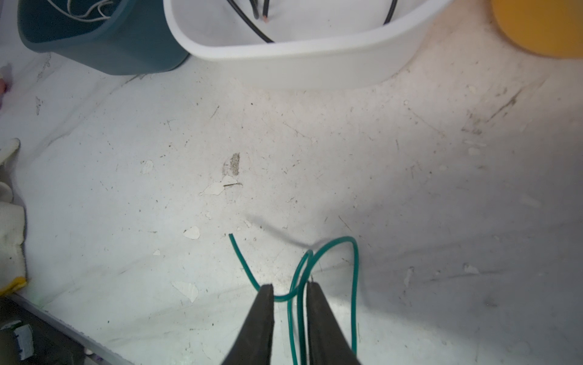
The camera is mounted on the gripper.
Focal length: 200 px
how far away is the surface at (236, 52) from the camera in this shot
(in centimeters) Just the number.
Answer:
10.3
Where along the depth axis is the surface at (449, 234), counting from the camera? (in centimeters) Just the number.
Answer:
12.2
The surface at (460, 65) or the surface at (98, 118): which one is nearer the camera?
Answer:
surface at (460, 65)
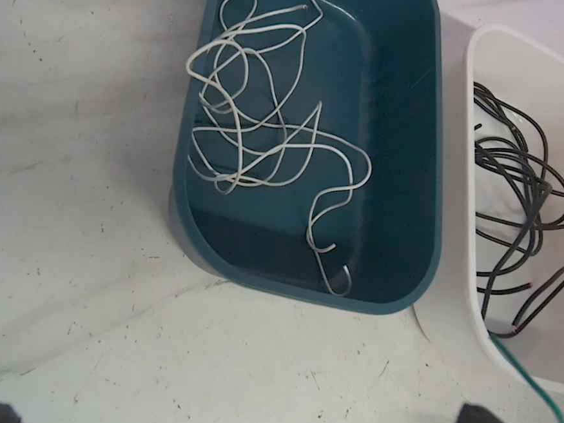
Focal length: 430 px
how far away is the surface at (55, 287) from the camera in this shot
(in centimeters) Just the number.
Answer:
22.6
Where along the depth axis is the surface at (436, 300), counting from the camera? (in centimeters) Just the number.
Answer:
30.0
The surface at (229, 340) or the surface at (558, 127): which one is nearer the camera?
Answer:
surface at (229, 340)
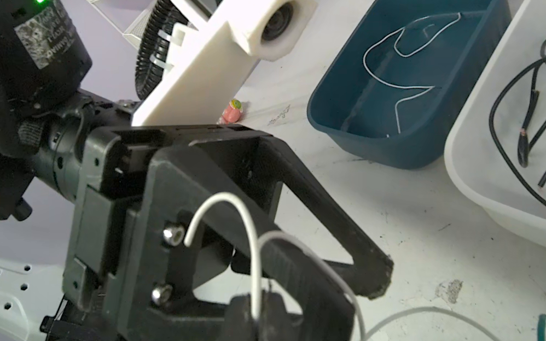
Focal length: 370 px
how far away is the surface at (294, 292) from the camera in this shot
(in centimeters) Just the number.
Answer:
11.7
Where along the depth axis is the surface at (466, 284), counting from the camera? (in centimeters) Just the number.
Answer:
31.6
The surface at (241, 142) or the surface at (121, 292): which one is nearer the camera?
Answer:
surface at (121, 292)
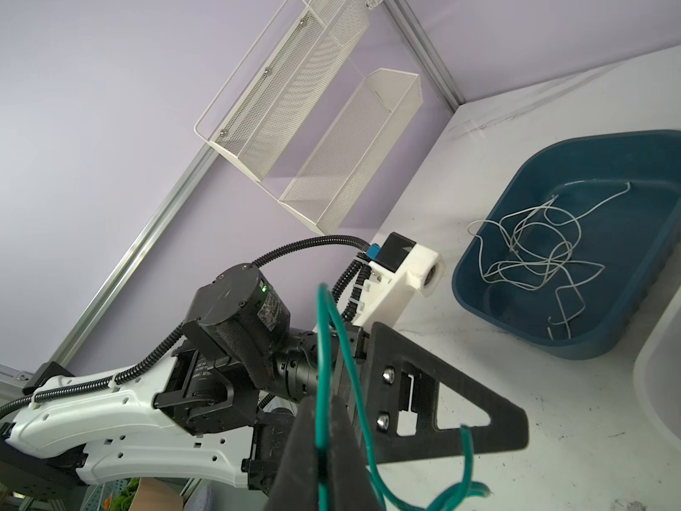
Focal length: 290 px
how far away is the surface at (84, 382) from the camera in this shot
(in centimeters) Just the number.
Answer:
26.6
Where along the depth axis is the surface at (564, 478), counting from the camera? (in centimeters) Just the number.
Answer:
27.9
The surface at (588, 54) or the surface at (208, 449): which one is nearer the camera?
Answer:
surface at (208, 449)
